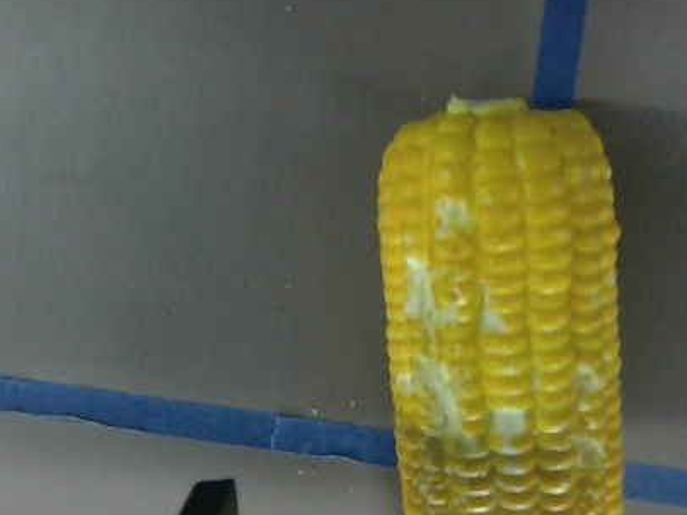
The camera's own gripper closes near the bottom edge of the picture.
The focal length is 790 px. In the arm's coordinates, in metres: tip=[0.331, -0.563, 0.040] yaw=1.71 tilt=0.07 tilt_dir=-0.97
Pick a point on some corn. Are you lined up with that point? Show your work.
Corn: pixel (496, 219)
Spot straight below the gripper: (473, 492)
Error right in the image ≈ 0.004 m
Error up in the image ≈ 0.057 m
Image right, in the arm's axes = (cos(yaw), sin(yaw)) = (cos(1.71), sin(1.71)) = (-0.139, 0.990)
Image up, in the arm's axes = (-sin(yaw), cos(yaw)) = (-0.990, -0.139)
Move = error right * image right + error up * image up = 0.004 * (-0.139, 0.990) + 0.057 * (-0.990, -0.139) = (-0.057, -0.004) m
Target = tip + move = (0.331, -0.563) + (-0.057, -0.004) = (0.274, -0.567) m
Length of the move = sqrt((-0.057)^2 + (-0.004)^2) = 0.057 m
Lined up (within 0.02 m)? 0.057 >= 0.02, so no
